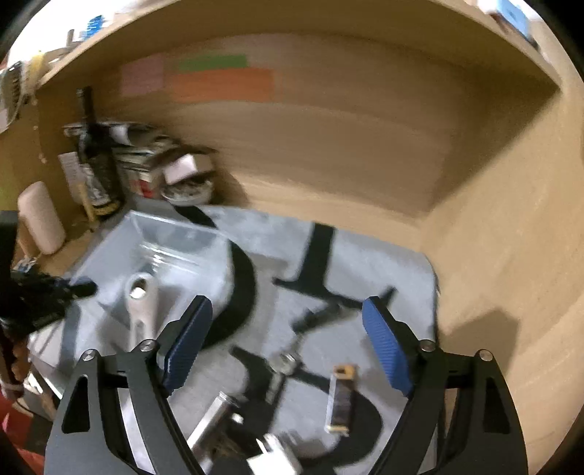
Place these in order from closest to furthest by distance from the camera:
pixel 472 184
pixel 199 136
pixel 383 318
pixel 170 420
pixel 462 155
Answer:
1. pixel 170 420
2. pixel 383 318
3. pixel 472 184
4. pixel 462 155
5. pixel 199 136

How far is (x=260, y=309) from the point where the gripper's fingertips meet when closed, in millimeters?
157

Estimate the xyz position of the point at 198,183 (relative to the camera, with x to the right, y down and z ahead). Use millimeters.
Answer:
(-166, -112, 395)

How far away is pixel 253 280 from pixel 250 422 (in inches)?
7.32

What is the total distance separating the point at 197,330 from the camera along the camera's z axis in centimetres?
8.9

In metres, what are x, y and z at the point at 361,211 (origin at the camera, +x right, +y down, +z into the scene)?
(0.144, -0.061, 0.417)

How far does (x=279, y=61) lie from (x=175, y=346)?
0.390 m

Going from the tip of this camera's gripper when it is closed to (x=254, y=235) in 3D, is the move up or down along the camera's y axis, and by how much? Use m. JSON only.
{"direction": "up", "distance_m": 0.049}

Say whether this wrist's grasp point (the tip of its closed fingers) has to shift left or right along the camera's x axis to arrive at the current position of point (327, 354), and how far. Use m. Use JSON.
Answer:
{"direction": "right", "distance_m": 0.046}

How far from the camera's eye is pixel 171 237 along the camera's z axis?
0.286 m

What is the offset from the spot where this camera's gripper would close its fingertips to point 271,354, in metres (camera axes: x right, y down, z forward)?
(-0.018, 0.088, 0.101)

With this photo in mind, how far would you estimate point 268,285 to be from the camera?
0.995 feet

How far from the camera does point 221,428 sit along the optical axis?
0.511 feet

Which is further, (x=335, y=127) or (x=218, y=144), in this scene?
(x=218, y=144)

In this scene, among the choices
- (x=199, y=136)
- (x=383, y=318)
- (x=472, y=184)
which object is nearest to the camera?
(x=383, y=318)

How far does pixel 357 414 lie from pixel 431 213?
348 millimetres

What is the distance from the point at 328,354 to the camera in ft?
0.770

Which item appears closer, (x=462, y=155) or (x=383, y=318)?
(x=383, y=318)

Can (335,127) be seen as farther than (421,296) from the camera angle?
Yes

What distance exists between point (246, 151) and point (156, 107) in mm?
242

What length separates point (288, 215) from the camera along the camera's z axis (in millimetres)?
464

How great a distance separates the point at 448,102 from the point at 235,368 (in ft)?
1.572

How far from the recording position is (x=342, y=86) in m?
0.284

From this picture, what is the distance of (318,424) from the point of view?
172 millimetres

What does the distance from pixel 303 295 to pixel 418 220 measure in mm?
279

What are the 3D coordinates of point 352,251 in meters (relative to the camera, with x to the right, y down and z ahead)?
(0.106, 0.015, 0.351)

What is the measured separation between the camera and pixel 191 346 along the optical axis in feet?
0.265
